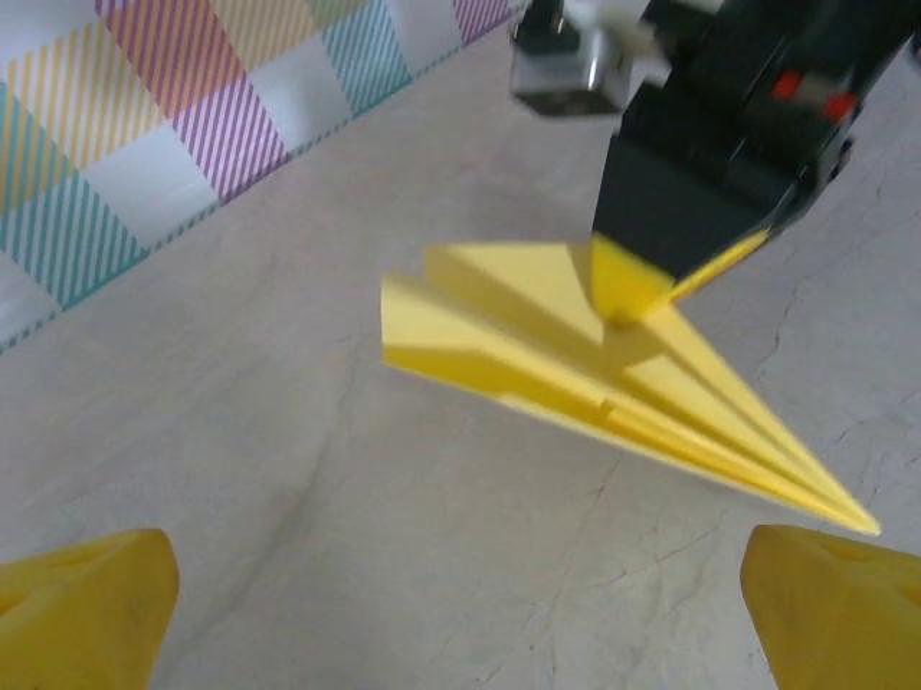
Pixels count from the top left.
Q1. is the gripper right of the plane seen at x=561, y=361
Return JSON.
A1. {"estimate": false}

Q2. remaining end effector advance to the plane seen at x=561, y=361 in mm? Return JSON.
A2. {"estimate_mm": 125}

